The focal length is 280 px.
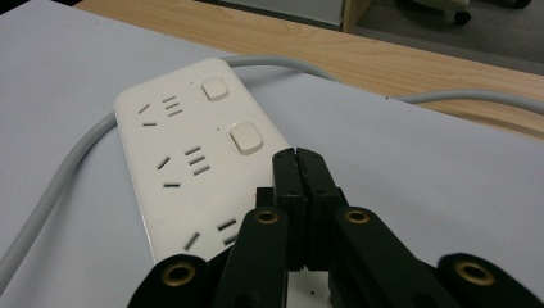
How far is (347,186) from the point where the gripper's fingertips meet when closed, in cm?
4.7

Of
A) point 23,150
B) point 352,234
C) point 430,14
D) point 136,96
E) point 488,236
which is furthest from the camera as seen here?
point 430,14

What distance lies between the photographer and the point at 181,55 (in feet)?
0.75

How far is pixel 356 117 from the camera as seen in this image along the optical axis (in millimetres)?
174

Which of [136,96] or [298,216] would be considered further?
[136,96]

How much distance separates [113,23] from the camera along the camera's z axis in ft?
0.90

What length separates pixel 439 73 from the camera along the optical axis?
0.22 meters

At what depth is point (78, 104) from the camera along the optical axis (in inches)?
8.00

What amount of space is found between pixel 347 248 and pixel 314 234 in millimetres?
15

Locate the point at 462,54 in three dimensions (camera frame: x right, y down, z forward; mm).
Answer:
(813, -422, 1178)

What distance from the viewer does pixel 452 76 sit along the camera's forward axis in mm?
221

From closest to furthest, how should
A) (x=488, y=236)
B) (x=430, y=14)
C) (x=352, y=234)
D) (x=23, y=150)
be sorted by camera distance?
(x=352, y=234), (x=488, y=236), (x=23, y=150), (x=430, y=14)

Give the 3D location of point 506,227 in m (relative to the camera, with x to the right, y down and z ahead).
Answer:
(0.107, 0.034, 0.127)

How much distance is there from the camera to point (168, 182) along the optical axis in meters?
0.12

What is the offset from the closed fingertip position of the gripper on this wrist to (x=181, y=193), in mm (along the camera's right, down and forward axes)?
(-47, 10, 4)

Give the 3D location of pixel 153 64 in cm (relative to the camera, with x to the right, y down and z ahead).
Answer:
(-9.6, -7.2, 22.5)

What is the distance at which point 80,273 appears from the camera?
128 mm

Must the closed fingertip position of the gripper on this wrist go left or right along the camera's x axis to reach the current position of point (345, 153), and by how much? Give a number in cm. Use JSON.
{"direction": "right", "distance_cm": 3.3}

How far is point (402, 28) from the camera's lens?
1324 millimetres

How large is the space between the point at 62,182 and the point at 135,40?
153 millimetres

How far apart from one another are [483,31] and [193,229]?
1634 mm

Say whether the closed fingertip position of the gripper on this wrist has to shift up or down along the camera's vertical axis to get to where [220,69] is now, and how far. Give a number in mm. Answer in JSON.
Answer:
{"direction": "up", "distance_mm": 56}

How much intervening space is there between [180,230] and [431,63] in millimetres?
236

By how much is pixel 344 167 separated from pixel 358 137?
0.02m

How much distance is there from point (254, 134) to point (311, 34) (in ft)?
0.60

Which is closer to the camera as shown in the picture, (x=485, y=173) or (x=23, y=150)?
(x=485, y=173)
